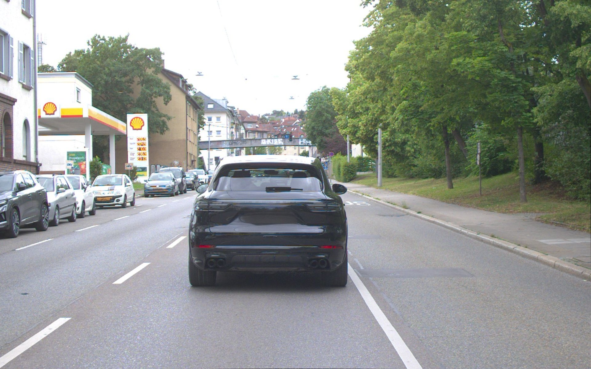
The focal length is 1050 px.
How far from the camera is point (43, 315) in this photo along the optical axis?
10921mm

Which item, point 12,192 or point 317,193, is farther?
point 12,192

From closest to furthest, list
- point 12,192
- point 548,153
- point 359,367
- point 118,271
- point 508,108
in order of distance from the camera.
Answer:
point 359,367, point 118,271, point 12,192, point 508,108, point 548,153

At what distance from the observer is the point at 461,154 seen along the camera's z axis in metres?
57.4

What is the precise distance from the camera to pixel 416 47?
34866 millimetres

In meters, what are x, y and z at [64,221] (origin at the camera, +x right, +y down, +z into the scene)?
(-6.58, 1.15, 30.24)

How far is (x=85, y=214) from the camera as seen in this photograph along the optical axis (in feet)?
108

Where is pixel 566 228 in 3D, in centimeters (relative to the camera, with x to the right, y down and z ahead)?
(601, 103, 2319)

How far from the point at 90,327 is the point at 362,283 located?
4.91 metres

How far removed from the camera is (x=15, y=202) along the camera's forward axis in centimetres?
2474

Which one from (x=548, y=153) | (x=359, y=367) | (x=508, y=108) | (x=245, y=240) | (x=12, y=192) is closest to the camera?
(x=359, y=367)

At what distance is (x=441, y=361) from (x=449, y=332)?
4.75 feet

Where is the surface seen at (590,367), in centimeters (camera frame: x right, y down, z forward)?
(229, 143, 814)

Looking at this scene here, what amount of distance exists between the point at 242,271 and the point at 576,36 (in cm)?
1330

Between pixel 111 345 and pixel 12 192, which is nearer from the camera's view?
pixel 111 345

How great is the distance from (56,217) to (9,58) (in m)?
14.1

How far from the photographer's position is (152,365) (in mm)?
8093

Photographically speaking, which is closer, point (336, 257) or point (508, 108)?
point (336, 257)

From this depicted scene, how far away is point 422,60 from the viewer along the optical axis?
3516 cm

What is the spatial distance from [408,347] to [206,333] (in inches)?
76.1

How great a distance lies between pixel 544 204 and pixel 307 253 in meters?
20.7

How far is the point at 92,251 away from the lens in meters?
19.6

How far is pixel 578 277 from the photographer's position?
48.3ft
